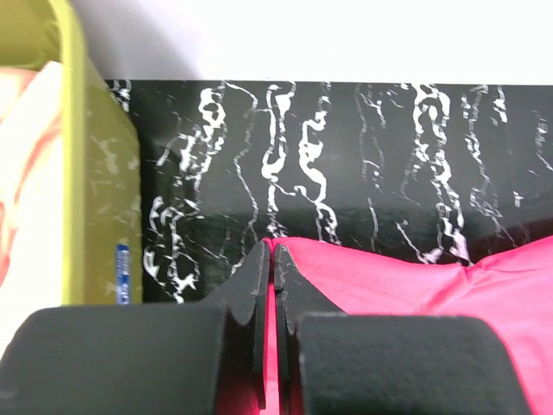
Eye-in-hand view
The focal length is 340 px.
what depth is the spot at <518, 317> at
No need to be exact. ~0.31 m.
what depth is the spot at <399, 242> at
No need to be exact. ~0.34 m.
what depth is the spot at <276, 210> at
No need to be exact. ~0.34 m.
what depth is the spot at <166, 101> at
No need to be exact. ~0.35 m.
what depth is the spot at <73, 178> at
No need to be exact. ~0.17 m.
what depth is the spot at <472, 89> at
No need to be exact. ~0.37 m.
